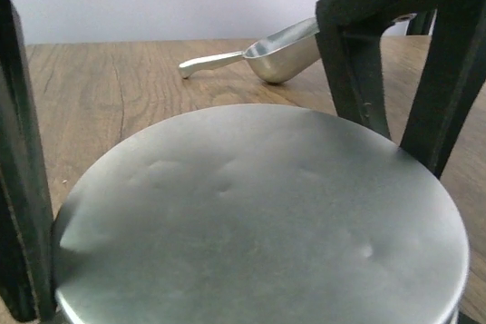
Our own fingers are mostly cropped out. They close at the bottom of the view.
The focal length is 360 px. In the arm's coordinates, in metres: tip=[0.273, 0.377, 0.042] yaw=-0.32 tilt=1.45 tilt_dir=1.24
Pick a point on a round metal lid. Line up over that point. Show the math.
Round metal lid: pixel (249, 252)
Spot straight below the gripper: (255, 312)
Offset right in the image ≈ -0.004 m
Offset up in the image ≈ -0.015 m, after correcting for the viewing angle (in raw pixels, the point is above the landing spot)
Image right, in the arm's axes = (cos(yaw), sin(yaw)) = (cos(-0.32), sin(-0.32)) = (0.949, -0.315)
Image up, in the arm's axes = (-sin(yaw), cos(yaw)) = (0.315, 0.949)
Move = offset right · image right + offset up · image up = -0.004 · (0.949, -0.315) + (-0.015) · (0.315, 0.949) = (-0.009, -0.013) m
New position = tip + move = (0.273, 0.377) + (-0.009, -0.013) = (0.264, 0.364) m
Distance to move = √((-0.009)² + (-0.013)²) = 0.016 m
Lined up already (within 0.02 m)? 0.016 < 0.02, so yes
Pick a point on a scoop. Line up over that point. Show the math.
Scoop: pixel (280, 55)
Spot straight below the gripper: (255, 312)
Offset right in the image ≈ 0.023 m
Offset up in the image ≈ 0.271 m
Image right, in the arm's axes = (cos(yaw), sin(yaw)) = (cos(-0.32), sin(-0.32)) = (0.949, -0.315)
Image up, in the arm's axes = (-sin(yaw), cos(yaw)) = (0.315, 0.949)
Move = offset right · image right + offset up · image up = 0.023 · (0.949, -0.315) + 0.271 · (0.315, 0.949) = (0.107, 0.250) m
New position = tip + move = (0.273, 0.377) + (0.107, 0.250) = (0.380, 0.627) m
Distance to move = √(0.107² + 0.250²) = 0.272 m
Lined up already (within 0.02 m)? 0.272 ≥ 0.02, so no
